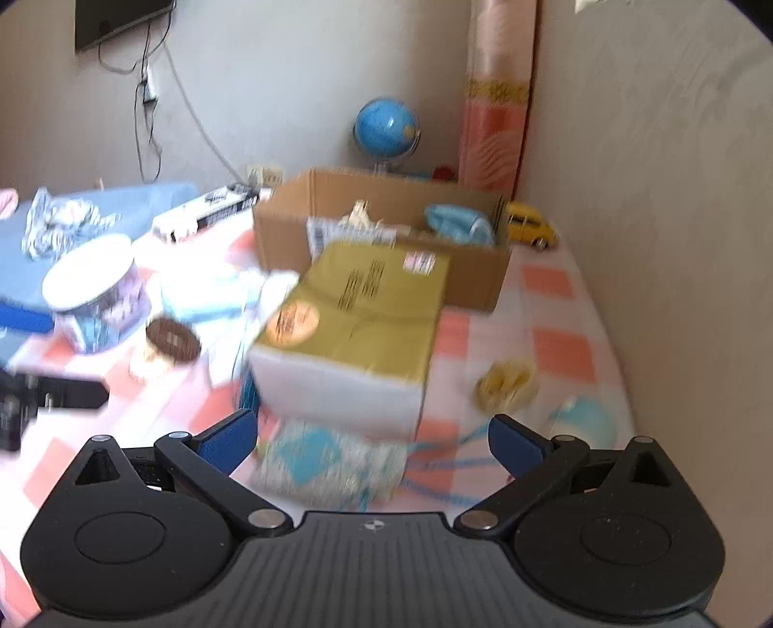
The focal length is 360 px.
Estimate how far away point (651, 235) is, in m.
0.230
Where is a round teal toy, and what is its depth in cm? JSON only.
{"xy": [580, 417], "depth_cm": 17.0}
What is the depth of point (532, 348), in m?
0.272
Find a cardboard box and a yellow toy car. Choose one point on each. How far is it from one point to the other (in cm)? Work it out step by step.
Cardboard box: at (342, 358), depth ~ 17.8 cm
Yellow toy car: at (527, 227), depth ~ 40.1 cm
Offset in the image plane ~ 24.5 cm
Depth offset = 40.1 - 17.8 = 22.3 cm
Distance = sqrt(offset in the image plane**2 + depth offset**2) = sqrt(24.5**2 + 22.3**2) = 33.1 cm
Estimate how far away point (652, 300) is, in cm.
22.5
